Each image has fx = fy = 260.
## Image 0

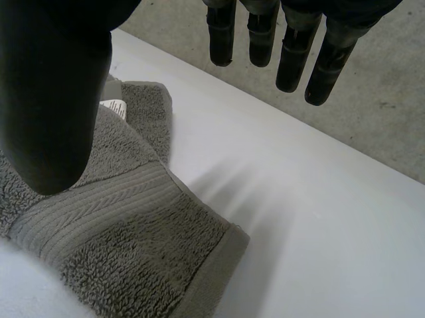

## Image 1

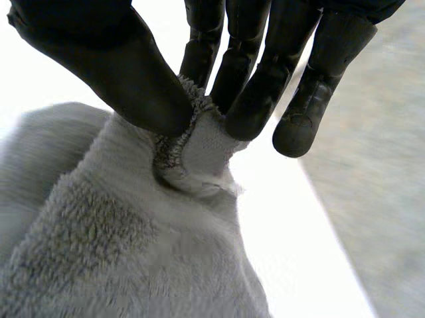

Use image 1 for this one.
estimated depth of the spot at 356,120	0.666 m.
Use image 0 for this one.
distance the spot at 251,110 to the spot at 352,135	0.235 m.
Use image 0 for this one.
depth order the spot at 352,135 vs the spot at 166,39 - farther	The spot at 166,39.
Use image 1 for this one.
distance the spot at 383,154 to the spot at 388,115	0.098 m.
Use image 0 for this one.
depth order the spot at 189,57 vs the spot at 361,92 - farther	The spot at 189,57.
